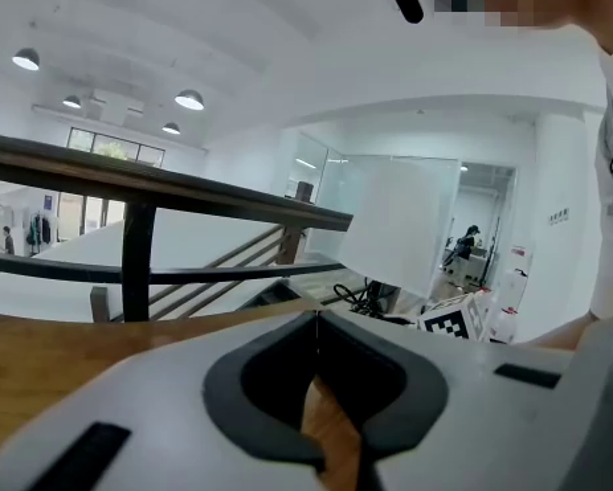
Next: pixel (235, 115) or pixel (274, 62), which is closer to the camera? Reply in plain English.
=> Pixel (274, 62) is nearer.
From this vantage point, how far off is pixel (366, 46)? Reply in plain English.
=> About 1.51 m.
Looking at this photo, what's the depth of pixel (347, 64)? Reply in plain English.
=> Close to 1.70 m.
